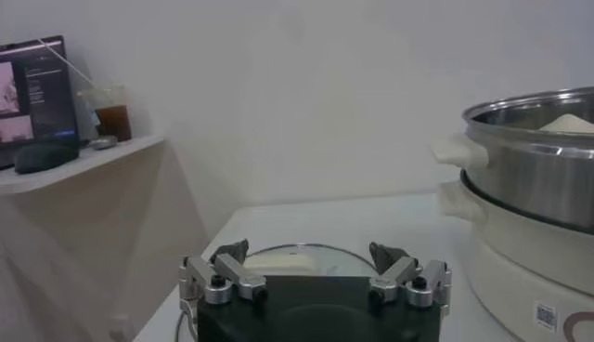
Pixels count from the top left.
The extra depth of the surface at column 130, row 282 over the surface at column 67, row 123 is 0.192 meters.
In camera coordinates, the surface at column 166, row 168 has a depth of 0.786 meters.
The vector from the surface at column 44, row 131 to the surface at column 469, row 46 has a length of 0.983 meters.
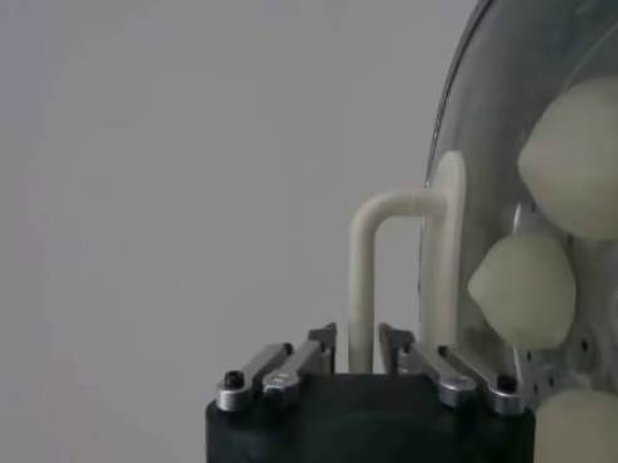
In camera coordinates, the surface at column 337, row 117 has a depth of 0.507 meters.
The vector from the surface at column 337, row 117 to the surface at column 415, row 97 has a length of 0.098 meters.
